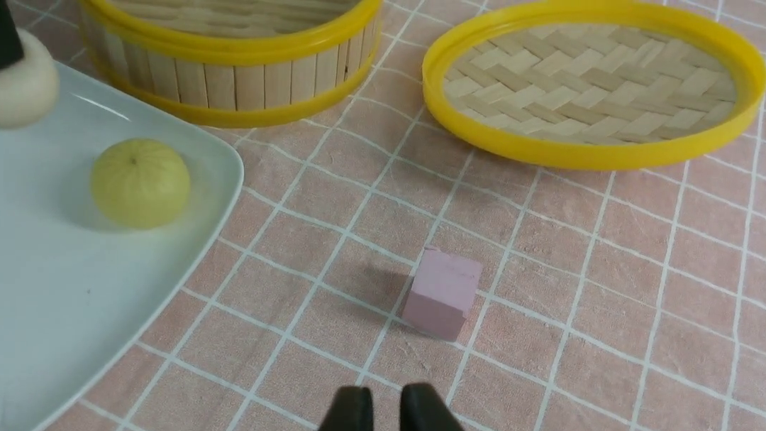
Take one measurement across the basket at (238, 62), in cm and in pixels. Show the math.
Real span ≈ 19.9 cm
Edges: (94, 63), (372, 63)
Apparent span = 372 - 94 = 278 px
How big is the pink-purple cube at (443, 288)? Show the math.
Real span ≈ 4.8 cm
Edges: (428, 333), (455, 256)
Apparent span = sqrt((455 - 428)^2 + (333 - 256)^2) = 82 px
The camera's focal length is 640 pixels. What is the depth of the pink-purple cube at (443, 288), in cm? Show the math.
Distance from the camera = focal length * real span / apparent span = 640 * 4.8 / 82 = 37.5 cm
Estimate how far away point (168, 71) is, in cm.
41.9
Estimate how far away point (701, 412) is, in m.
0.367
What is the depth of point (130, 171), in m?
0.356
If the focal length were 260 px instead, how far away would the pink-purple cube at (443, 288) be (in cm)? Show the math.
Distance from the camera = focal length * real span / apparent span = 260 * 4.8 / 82 = 15.2 cm
